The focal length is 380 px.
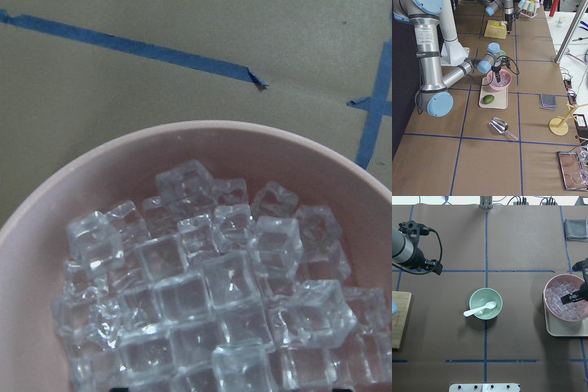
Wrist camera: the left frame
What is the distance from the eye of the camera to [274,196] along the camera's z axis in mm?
196

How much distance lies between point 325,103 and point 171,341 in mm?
182

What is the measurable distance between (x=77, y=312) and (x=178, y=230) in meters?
0.07

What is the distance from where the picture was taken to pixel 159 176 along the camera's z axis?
0.19 meters

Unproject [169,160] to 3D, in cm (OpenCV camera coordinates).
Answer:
(-1.3, -1.7, 17.9)

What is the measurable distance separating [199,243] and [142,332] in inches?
2.01

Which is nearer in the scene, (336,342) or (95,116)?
(336,342)

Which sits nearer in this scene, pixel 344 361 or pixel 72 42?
pixel 344 361

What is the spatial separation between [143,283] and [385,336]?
0.397ft

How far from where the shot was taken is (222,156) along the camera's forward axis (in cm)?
17.8

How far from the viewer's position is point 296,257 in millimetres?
184

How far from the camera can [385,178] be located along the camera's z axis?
0.814 feet

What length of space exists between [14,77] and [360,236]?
9.80 inches

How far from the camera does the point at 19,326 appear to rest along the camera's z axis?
17.9 cm

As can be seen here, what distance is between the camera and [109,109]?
0.26 m

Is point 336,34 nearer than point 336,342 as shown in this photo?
No

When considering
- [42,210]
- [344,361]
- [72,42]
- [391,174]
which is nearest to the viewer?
[42,210]

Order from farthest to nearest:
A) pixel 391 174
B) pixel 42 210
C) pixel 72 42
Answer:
pixel 72 42, pixel 391 174, pixel 42 210

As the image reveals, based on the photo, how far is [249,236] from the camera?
186 millimetres

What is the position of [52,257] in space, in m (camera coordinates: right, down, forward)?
(-0.071, 0.030, 0.187)

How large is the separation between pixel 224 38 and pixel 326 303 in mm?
188

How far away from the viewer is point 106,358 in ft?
0.62

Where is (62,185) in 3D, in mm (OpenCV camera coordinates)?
(-56, -4, 159)
